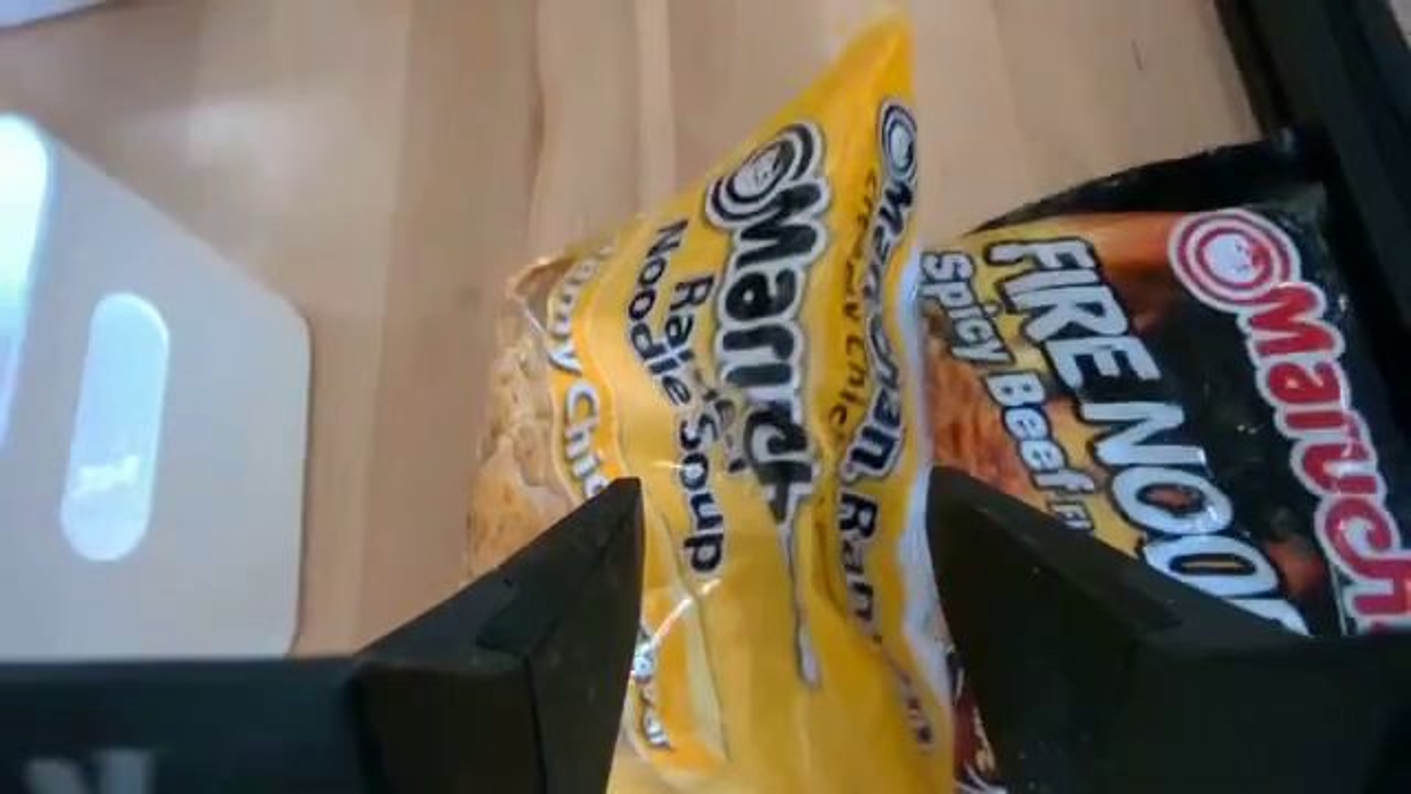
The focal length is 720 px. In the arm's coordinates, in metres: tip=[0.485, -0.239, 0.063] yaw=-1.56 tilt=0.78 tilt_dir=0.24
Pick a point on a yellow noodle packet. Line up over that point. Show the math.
Yellow noodle packet: at (750, 442)
Going straight down, the gripper lands at: (774, 516)
Offset right in the image ≈ -0.003 m
Offset up in the image ≈ 0.012 m
Image right, in the arm's axes = (cos(yaw), sin(yaw)) = (cos(-1.56), sin(-1.56)) = (0.011, -1.000)
Image up, in the arm's axes = (-sin(yaw), cos(yaw)) = (1.000, 0.011)
Move = offset right × image right + offset up × image up = -0.003 × (0.011, -1.000) + 0.012 × (1.000, 0.011) = (0.012, 0.003) m
Goal = tip + move = (0.485, -0.239) + (0.012, 0.003) = (0.497, -0.236) m
Length of the move = √(0.012² + 0.003²) = 0.012 m
Lined up before moving (within 0.02 m)? 0.012 < 0.02, so yes
